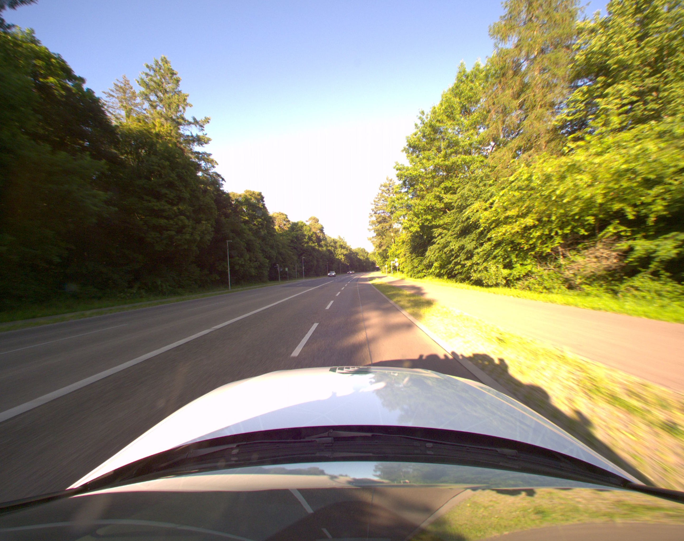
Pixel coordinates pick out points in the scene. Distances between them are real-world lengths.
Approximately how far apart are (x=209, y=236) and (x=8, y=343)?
16.7m

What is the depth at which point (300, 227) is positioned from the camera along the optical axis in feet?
236

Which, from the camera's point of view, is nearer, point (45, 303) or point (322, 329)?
point (322, 329)

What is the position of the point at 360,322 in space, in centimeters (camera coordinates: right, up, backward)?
(41, -162, -781)

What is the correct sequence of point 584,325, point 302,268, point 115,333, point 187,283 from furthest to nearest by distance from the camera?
point 302,268
point 187,283
point 115,333
point 584,325

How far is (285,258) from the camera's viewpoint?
2380 inches

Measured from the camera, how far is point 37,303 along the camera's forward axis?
44.9 feet

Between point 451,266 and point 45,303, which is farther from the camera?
point 451,266

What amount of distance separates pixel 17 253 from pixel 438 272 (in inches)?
1261

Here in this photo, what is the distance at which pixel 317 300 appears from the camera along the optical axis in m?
14.0

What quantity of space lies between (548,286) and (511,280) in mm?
2718

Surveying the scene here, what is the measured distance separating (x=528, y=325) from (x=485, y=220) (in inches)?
418

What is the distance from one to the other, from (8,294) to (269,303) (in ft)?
36.9

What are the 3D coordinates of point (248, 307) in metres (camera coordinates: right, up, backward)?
(-4.63, -1.76, -12.00)

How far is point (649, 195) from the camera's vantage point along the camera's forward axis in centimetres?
945

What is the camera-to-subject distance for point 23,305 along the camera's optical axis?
39.6 feet

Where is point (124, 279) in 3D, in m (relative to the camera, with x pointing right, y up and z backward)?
(-15.51, -0.75, -17.84)

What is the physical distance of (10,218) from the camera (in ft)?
38.7

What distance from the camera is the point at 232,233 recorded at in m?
31.7

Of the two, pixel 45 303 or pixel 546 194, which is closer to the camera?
pixel 546 194

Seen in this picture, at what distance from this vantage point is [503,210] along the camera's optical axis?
14834 mm

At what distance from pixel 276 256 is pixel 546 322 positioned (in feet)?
152

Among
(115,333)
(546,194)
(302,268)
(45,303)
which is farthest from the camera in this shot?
(302,268)
